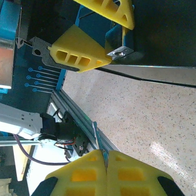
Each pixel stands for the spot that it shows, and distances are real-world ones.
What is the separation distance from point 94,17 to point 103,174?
0.669ft

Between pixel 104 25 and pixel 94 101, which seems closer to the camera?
pixel 104 25

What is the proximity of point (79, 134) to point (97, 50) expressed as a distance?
40.1 centimetres

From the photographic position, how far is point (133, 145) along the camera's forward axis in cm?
35.3

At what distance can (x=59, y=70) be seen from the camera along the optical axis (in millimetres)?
801

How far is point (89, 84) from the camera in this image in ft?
1.774

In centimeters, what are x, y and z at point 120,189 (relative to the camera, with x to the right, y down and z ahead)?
(0.8, 3.3, 5.6)

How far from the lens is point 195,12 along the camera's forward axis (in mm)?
106

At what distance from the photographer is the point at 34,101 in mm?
801

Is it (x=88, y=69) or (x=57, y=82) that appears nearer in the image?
(x=88, y=69)

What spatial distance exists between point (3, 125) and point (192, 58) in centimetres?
42.1

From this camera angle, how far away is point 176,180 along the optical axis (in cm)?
26.5

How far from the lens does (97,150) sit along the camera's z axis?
8.8cm

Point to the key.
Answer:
[98,139]

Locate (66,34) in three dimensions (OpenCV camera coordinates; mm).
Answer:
(-32, -65, 164)

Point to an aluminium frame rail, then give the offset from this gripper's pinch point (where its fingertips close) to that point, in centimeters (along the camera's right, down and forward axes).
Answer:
[80,118], offset (-6.7, 3.6, 46.9)

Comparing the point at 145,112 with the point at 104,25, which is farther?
the point at 145,112

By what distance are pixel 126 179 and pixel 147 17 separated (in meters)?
0.131

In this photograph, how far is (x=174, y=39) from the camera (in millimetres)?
118
